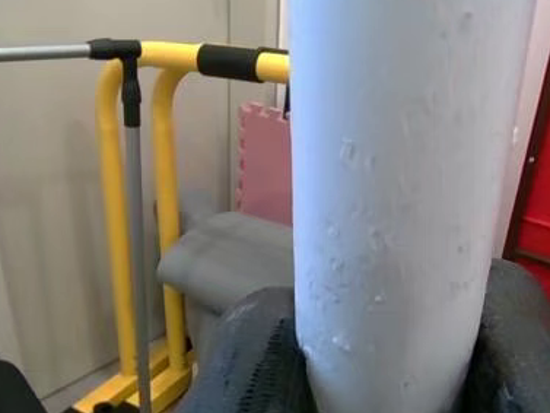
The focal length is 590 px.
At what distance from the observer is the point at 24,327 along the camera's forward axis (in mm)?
1120

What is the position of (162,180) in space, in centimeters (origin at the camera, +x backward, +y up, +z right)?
(-107.9, 4.5, -20.0)

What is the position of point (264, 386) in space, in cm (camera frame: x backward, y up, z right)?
(-6.8, -2.1, -0.1)

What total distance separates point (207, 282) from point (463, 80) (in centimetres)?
102.1

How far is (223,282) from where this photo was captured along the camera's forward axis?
1061 mm

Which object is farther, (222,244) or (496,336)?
(222,244)

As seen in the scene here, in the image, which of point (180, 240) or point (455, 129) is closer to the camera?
point (455, 129)

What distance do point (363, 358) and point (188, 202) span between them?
3.701 ft

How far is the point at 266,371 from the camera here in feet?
0.229

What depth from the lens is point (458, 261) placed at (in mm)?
60

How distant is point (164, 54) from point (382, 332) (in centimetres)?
87.2

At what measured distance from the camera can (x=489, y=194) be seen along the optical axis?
6.1 cm

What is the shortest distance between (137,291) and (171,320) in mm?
245

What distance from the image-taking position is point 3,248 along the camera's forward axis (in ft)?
3.421

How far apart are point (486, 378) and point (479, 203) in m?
0.022

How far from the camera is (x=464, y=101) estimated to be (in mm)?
61

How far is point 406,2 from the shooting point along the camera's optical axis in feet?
0.213

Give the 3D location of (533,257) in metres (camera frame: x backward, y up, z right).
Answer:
(-0.953, -0.085, 0.426)

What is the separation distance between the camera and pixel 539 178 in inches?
36.65
